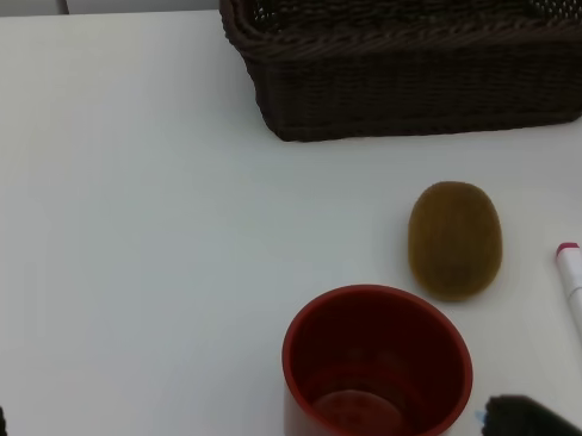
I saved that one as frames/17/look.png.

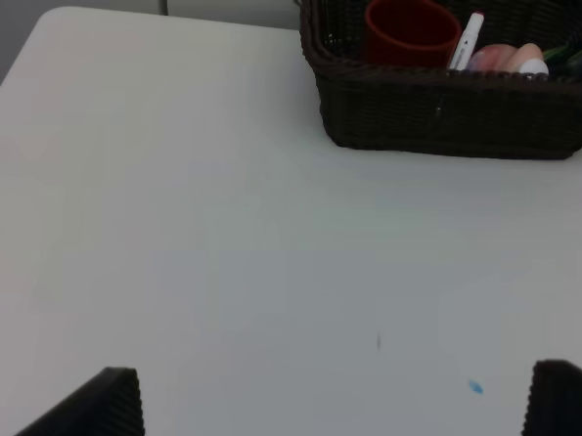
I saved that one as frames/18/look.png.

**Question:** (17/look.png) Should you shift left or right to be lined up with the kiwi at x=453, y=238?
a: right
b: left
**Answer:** a

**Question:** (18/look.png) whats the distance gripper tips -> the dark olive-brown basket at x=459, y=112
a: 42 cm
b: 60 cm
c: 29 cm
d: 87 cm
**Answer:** a

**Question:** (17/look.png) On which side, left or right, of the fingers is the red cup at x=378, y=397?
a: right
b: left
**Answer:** a

